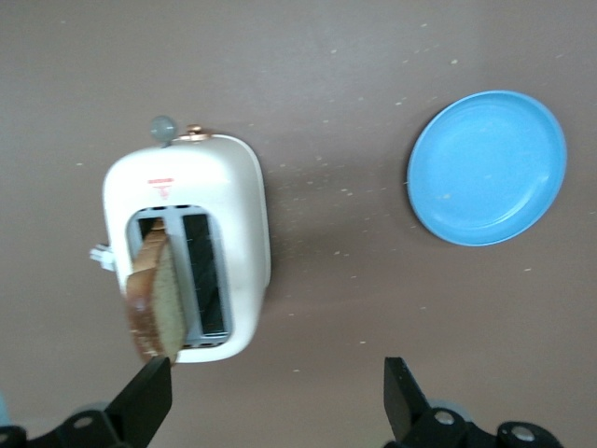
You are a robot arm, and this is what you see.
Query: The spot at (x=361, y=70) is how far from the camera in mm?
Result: The spot at (x=361, y=70) sits about 444 millimeters away.
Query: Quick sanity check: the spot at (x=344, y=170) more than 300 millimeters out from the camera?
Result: yes
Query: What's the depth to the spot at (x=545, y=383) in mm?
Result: About 586 millimeters from the camera.
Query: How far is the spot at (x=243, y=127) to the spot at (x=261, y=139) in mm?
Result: Just about 27 millimeters.
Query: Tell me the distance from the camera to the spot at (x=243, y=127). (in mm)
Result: About 461 millimeters from the camera.
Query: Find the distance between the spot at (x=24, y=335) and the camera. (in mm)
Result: It's about 545 millimeters away.
